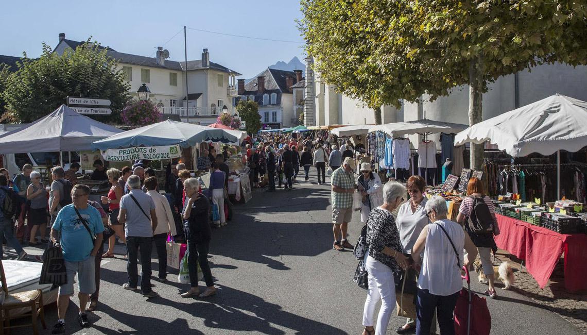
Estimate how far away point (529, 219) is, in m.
7.54
